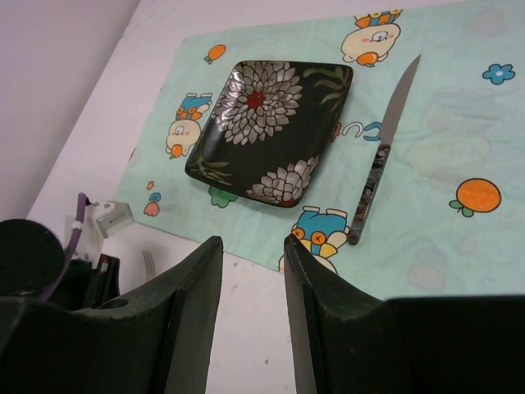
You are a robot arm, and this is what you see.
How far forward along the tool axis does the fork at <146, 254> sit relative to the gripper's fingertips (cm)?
16.1 cm.
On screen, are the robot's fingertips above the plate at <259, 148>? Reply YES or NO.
NO.
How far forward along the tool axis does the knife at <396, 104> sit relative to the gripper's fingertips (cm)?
23.6 cm.
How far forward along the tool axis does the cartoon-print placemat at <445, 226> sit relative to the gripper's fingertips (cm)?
9.3 cm.
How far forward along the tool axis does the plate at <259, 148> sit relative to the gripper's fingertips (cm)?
24.7 cm.
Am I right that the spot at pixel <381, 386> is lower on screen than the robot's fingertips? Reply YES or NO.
YES.
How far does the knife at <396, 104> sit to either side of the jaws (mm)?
Right by 157 mm.
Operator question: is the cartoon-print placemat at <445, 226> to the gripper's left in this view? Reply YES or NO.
NO.
